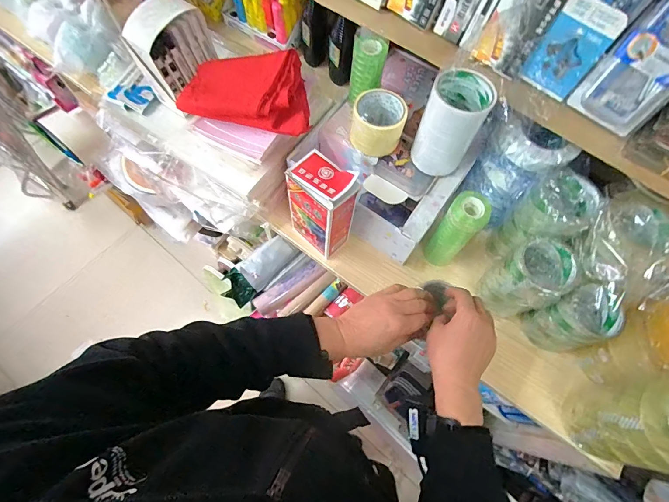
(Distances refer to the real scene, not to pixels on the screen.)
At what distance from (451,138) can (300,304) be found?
0.501 meters

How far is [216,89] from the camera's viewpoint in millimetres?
567

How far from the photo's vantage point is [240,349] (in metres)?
0.436

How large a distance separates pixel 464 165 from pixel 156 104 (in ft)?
2.016

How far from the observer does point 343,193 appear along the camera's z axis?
47.3 cm

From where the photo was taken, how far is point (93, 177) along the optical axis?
56.38 inches

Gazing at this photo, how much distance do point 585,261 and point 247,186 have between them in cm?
53.8

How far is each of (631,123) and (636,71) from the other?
6.9 cm

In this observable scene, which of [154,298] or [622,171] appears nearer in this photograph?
[622,171]

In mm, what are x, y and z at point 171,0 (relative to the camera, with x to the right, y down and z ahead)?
(-272, -418, 576)

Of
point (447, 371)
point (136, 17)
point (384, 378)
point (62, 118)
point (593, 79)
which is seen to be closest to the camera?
point (447, 371)

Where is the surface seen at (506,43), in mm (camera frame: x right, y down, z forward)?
(264, -317, 528)

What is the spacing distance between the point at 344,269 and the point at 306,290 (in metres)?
0.213

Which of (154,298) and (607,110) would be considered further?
(154,298)

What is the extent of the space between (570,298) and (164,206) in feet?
3.693

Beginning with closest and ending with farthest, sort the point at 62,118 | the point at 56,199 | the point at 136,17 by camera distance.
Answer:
the point at 136,17
the point at 62,118
the point at 56,199

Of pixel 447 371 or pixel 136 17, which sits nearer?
pixel 447 371

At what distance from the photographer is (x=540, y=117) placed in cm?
52.4

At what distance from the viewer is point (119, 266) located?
1762 millimetres

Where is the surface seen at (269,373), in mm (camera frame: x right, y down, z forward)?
(-88, 166, 468)

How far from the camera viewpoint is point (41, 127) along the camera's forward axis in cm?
118.0

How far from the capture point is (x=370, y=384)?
36.49 inches

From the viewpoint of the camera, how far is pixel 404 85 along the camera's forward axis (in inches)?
27.20
